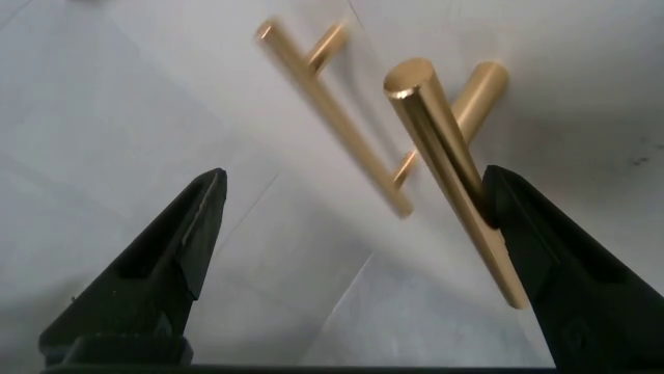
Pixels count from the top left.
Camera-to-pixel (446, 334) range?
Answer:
Roughly 67.4 cm.
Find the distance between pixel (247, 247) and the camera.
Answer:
Roughly 66.5 cm.
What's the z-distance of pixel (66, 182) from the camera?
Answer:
Roughly 46.8 cm.
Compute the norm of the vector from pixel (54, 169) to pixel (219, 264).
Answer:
Roughly 30.2 cm.
